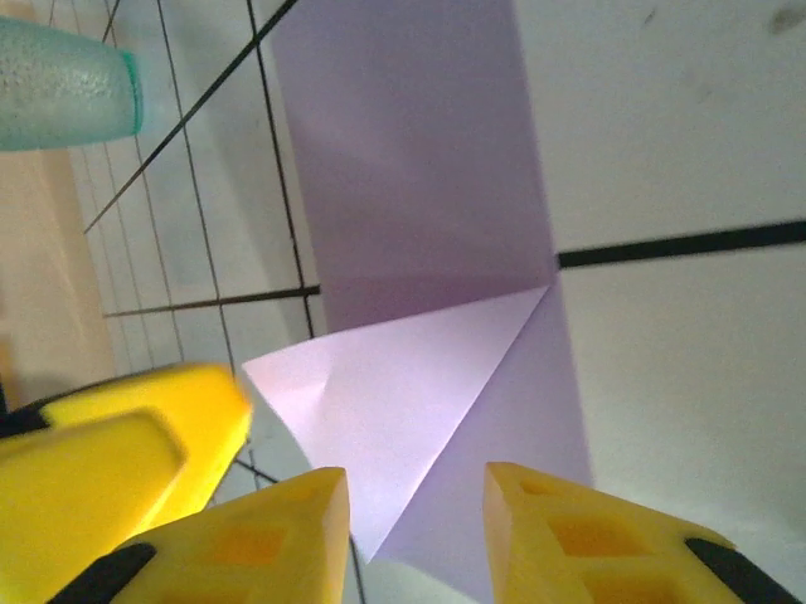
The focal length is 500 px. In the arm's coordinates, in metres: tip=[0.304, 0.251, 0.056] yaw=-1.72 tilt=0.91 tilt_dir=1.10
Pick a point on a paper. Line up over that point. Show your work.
Paper: pixel (441, 376)
Going straight down, the gripper lands at: (551, 423)
Offset right in the image ≈ -0.038 m
Offset up in the image ≈ 0.002 m
Image right, in the arm's axes = (cos(yaw), sin(yaw)) = (cos(-1.72), sin(-1.72)) = (-0.149, -0.989)
Image up, in the arm's axes = (-sin(yaw), cos(yaw)) = (0.989, -0.149)
Move = offset right · image right + offset up · image up = -0.038 · (-0.149, -0.989) + 0.002 · (0.989, -0.149) = (0.008, 0.037) m
New position = tip + move = (0.304, 0.251) + (0.008, 0.037) = (0.312, 0.288) m
Length of the move = √(0.008² + 0.037²) = 0.038 m
Lined up already (within 0.02 m)? 0.038 ≥ 0.02, so no
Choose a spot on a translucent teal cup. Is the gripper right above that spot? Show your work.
Translucent teal cup: pixel (71, 93)
Going straight down, the gripper lands at: (551, 423)
Offset right in the image ≈ -0.293 m
Offset up in the image ≈ 0.120 m
Image right, in the arm's axes = (cos(yaw), sin(yaw)) = (cos(-1.72), sin(-1.72)) = (-0.149, -0.989)
Image up, in the arm's axes = (-sin(yaw), cos(yaw)) = (0.989, -0.149)
Move = offset right · image right + offset up · image up = -0.293 · (-0.149, -0.989) + 0.120 · (0.989, -0.149) = (0.162, 0.272) m
New position = tip + move = (0.304, 0.251) + (0.162, 0.272) = (0.466, 0.523) m
Length of the move = √(0.162² + 0.272²) = 0.317 m
Lined up (within 0.02 m)? 0.317 ≥ 0.02, so no
